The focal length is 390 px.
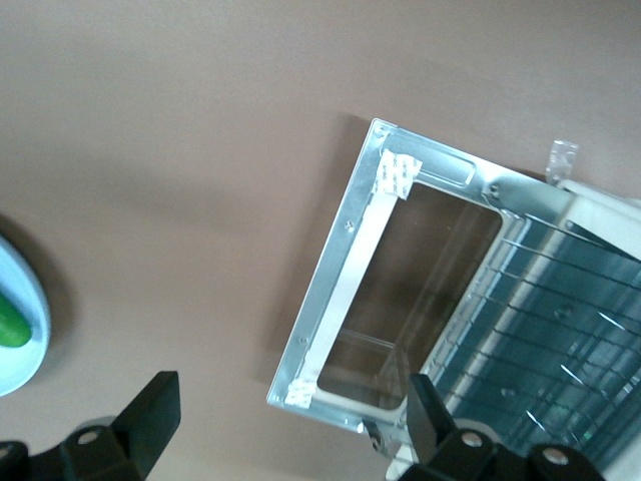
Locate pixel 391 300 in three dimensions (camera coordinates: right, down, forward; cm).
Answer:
(6.6, 5.9, 38.5)

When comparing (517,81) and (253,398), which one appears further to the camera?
(253,398)

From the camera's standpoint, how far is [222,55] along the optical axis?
0.300m

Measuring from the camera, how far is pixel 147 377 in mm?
421

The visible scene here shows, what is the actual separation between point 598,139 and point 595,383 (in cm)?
20.9

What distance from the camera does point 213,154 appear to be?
0.329 m

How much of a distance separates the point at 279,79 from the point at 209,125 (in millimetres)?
70

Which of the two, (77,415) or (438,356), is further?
(77,415)

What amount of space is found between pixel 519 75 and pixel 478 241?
14.3cm

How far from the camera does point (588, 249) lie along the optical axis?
0.964ft

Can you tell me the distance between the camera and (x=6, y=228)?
1.164 feet

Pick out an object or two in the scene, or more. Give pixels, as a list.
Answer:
- wire rack (560, 336)

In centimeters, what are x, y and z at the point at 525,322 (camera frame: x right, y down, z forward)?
(17.1, 6.9, 32.7)

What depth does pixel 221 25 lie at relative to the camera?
0.960 feet

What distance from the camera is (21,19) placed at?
0.292 m

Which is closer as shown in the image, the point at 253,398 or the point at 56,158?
the point at 56,158

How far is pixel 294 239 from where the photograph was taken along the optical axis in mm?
360

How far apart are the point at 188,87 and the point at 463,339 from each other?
31.8 cm
